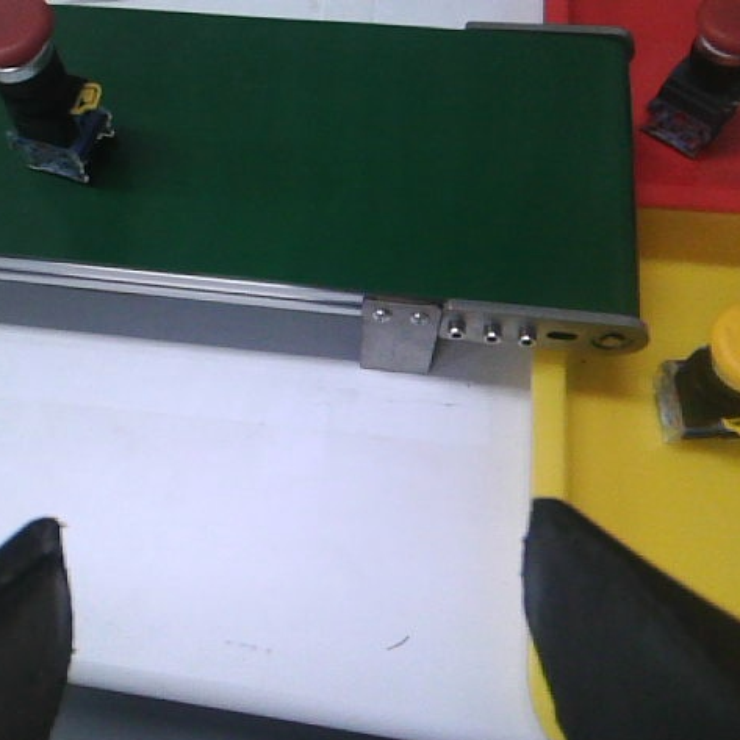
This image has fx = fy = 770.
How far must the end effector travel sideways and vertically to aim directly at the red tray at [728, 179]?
Right by 22.4 cm, up by 1.6 cm
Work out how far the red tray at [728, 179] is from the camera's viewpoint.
40.5 cm
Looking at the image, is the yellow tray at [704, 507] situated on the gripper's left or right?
Right
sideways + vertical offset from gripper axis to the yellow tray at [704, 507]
Right by 17.7 cm, down by 10.9 cm
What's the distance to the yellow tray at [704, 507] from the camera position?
33.9 cm
